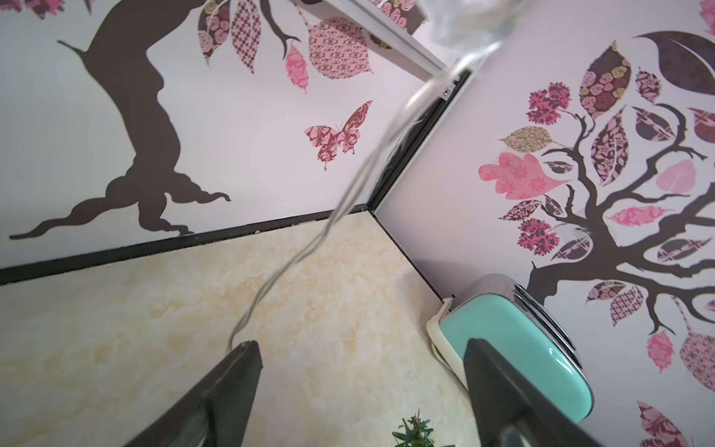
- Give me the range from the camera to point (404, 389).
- That's 46.2 cm.
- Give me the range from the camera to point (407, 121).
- That's 70.8 cm.
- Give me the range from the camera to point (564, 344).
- That's 48.6 cm.
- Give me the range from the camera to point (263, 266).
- That's 48.3 cm.
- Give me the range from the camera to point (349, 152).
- That's 65.3 cm.
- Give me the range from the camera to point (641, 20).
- That's 47.1 cm.
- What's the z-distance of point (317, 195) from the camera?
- Approximately 68.0 cm.
